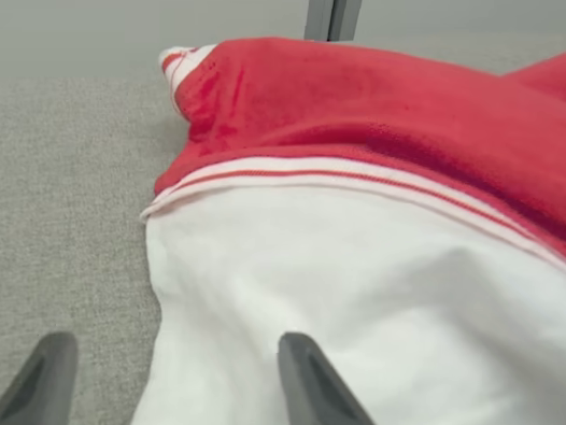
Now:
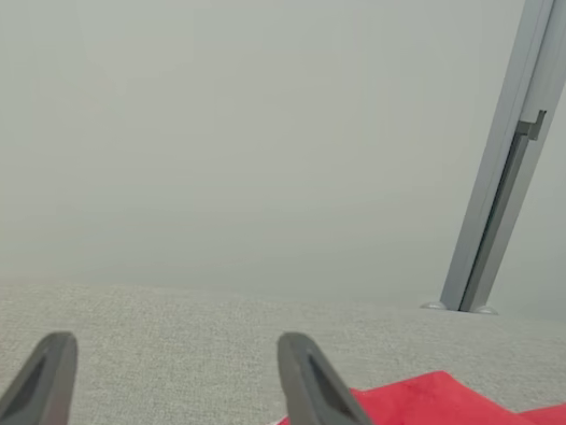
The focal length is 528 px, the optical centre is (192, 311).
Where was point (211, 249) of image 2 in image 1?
[19, 32]
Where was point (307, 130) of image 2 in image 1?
out of view
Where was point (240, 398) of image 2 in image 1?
[13, 184]
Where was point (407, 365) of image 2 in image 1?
hidden
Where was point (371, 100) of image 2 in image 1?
out of view
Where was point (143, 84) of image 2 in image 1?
out of view
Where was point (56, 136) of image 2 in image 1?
out of view
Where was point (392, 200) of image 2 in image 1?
out of view
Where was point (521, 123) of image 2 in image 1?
out of view
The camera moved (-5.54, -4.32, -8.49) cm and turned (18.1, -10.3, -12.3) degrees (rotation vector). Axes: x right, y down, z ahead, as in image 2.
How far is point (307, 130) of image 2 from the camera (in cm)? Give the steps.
In image 1: out of view, so can't triangulate
Depth ~ 64.8 cm
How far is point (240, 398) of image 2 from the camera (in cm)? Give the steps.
In image 1: (13, 184)
Lens distortion: small
Without the rotation = (13, 184) rotated by (-18.1, 10.3, 12.3) degrees = (129, 331)
Shift in x = 129 - 240 = -111 px
Pixels from centre = 129 - 192 = -63 px
Depth = (focal length * move right - pixels from centre * move ahead) / shift = (528 * (-5.54) - (-63) * (-8.49)) / (-111) = (-2925.12 - 534.87) / (-111) = -3459.99 / (-111) = 31.2 cm
